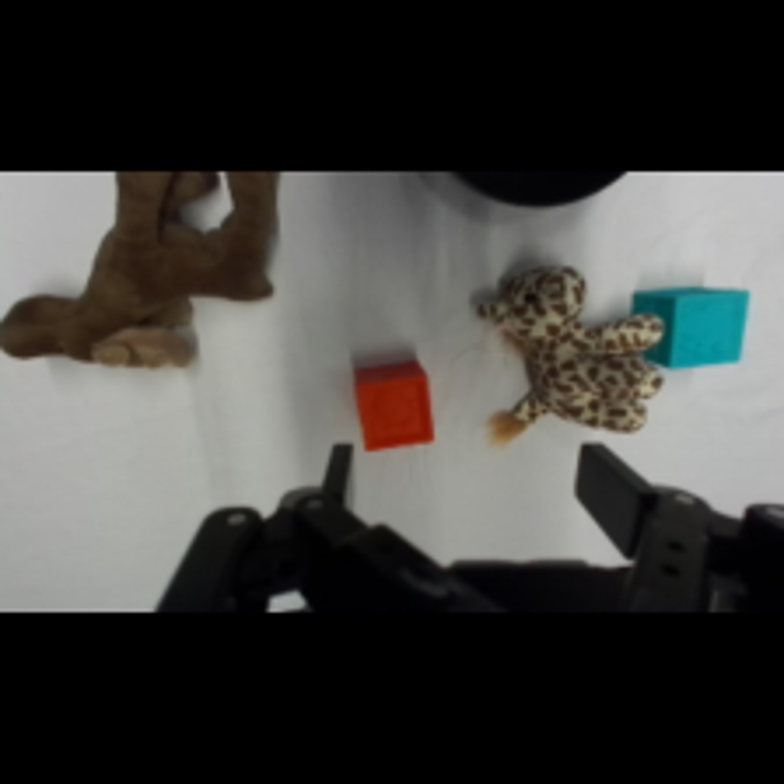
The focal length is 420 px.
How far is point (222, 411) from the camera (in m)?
0.37
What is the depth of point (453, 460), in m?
0.40
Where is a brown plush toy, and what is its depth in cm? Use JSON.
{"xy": [159, 271], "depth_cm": 28.4}
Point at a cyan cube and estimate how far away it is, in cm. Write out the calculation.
Position in the image: (694, 327)
Endpoints: (689, 288), (689, 365)
Size in the image = 365 - 288 = 77 px
Real size ~ 5.9 cm
Distance = focal length * real size / size in the image = 420 * 5.9 / 77 = 32.2 cm
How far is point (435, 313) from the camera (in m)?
0.36
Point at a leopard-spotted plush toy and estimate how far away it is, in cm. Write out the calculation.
Position in the image: (568, 358)
Endpoints: (566, 269), (574, 422)
Size in the image = sqrt((574 - 566)**2 + (422 - 269)**2) = 153 px
Real size ~ 11.9 cm
Distance = focal length * real size / size in the image = 420 * 11.9 / 153 = 32.7 cm
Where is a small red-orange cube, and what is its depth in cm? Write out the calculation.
Position in the image: (393, 404)
Endpoints: (358, 411), (428, 401)
Size in the image = sqrt((428 - 358)**2 + (411 - 401)**2) = 71 px
Real size ~ 5.4 cm
Distance = focal length * real size / size in the image = 420 * 5.4 / 71 = 31.9 cm
